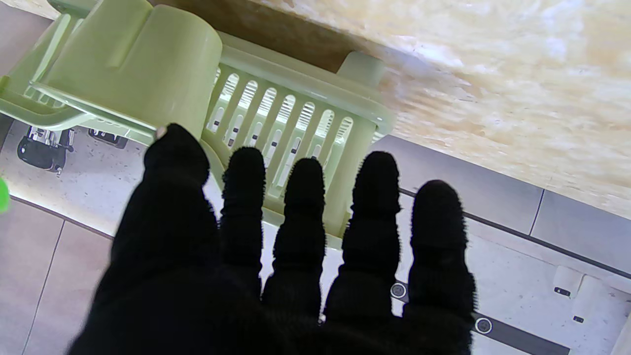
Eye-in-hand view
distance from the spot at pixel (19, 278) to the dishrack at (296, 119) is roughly 81.5 cm
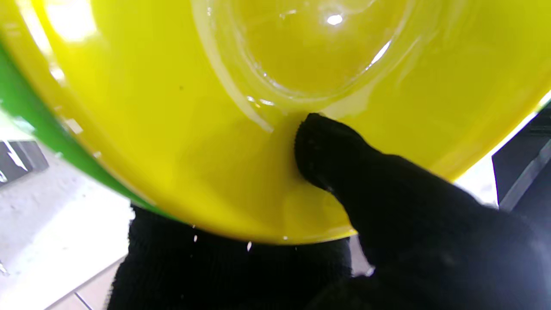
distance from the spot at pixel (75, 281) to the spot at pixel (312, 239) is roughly 49.7 cm
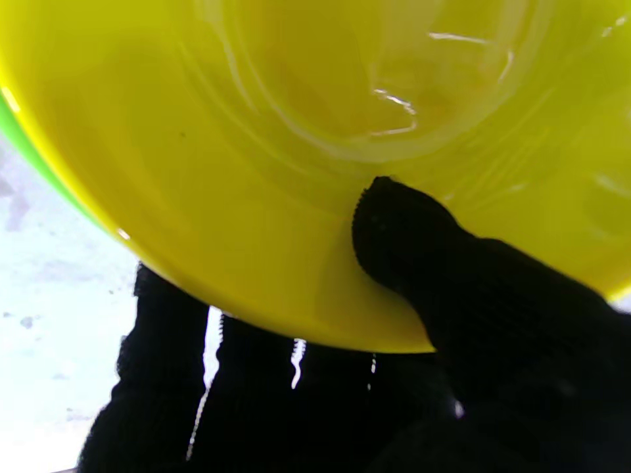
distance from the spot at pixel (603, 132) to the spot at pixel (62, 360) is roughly 32.3 cm
